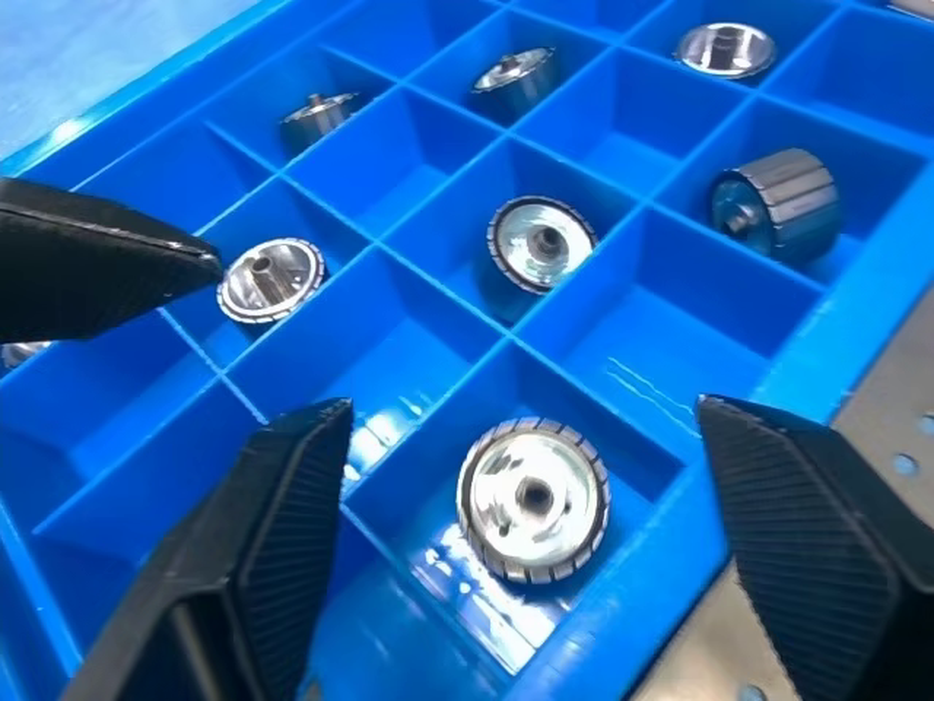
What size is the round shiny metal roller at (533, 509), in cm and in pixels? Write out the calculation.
True span ≈ 4.1 cm
Endpoints: (533, 418), (533, 581)
Apparent span = 581 - 418 = 163 px
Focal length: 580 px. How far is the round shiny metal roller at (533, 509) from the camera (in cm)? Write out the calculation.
Distance = focal length × true span / apparent span = 580 × 4.1 / 163 = 14.6 cm
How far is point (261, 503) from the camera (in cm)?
6.7
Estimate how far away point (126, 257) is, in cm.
9.6
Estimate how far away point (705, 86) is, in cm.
18.6
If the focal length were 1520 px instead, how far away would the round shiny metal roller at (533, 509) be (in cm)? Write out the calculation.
Distance = focal length × true span / apparent span = 1520 × 4.1 / 163 = 38.2 cm
